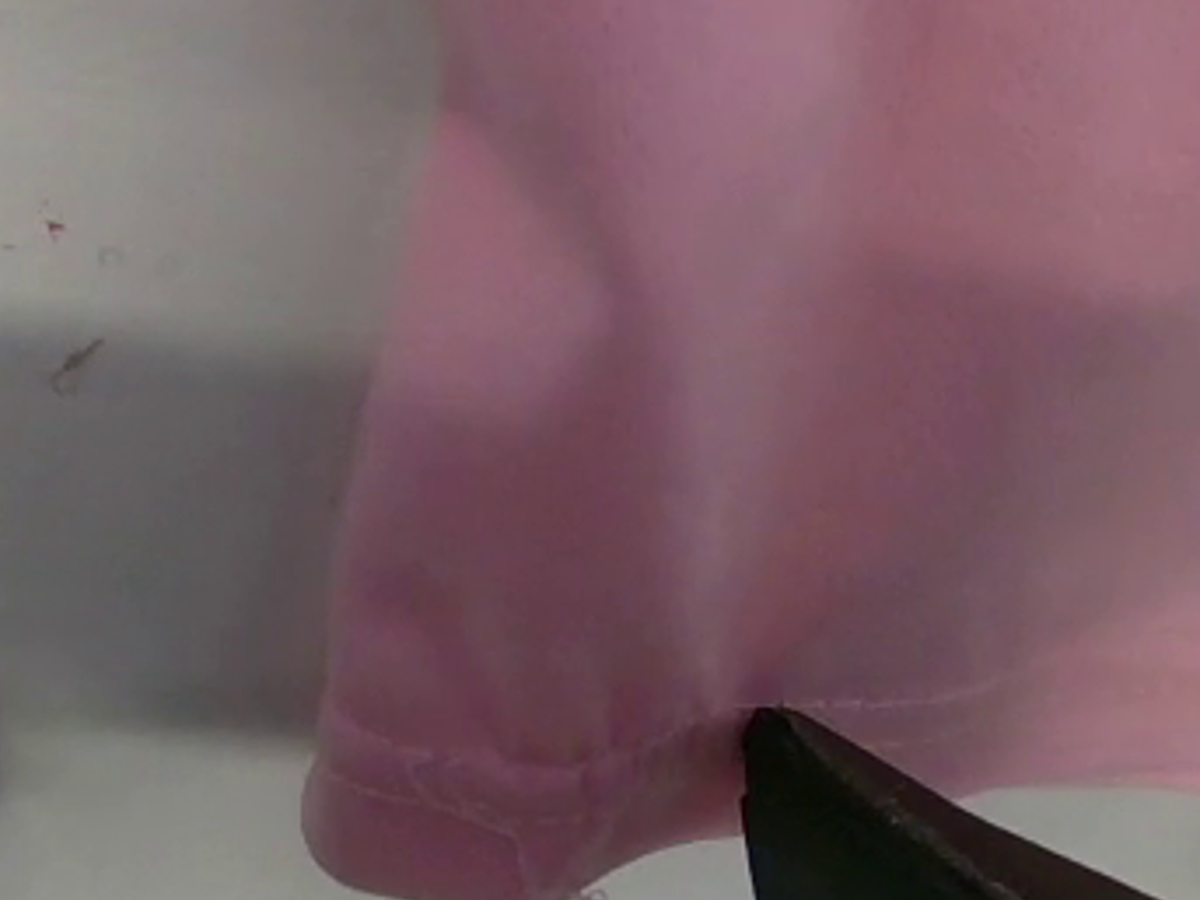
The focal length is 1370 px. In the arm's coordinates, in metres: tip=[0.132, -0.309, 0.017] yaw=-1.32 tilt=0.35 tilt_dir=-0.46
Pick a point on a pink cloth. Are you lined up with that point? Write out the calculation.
Pink cloth: pixel (960, 330)
Where the gripper would land: (353, 732)
Gap right in the image ≈ 0.061 m
Gap up in the image ≈ 0.042 m
Image right, in the arm's axes = (cos(yaw), sin(yaw)) = (cos(-1.32), sin(-1.32)) = (0.248, -0.969)
Image up, in the arm's axes = (-sin(yaw), cos(yaw)) = (0.969, 0.248)
Move = gap right × image right + gap up × image up = 0.061 × (0.248, -0.969) + 0.042 × (0.969, 0.248) = (0.056, -0.049) m
Target = tip + move = (0.132, -0.309) + (0.056, -0.049) = (0.188, -0.358) m
Distance to move = √(0.056² + (-0.049)²) = 0.074 m
Lined up (within 0.02 m)? 0.074 ≥ 0.02, so no
